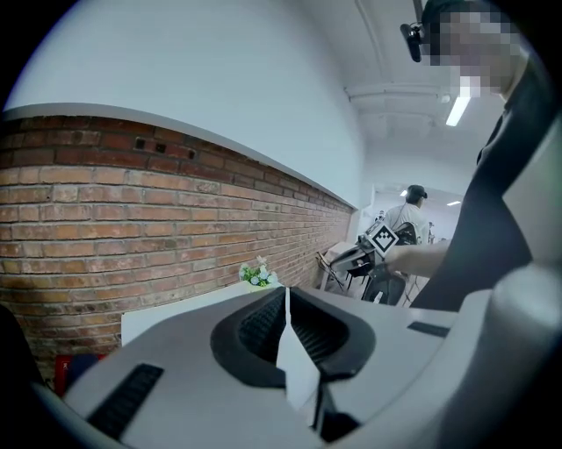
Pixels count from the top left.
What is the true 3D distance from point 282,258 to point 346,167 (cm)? Somewhere around 133 centimeters.
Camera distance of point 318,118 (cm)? It's 79 centimeters away.
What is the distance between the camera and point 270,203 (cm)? Around 80 centimeters.
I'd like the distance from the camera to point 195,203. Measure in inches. Around 19 inches.
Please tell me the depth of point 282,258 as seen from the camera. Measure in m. 1.02 meters, roughly.
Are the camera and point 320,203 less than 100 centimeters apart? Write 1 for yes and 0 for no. 0
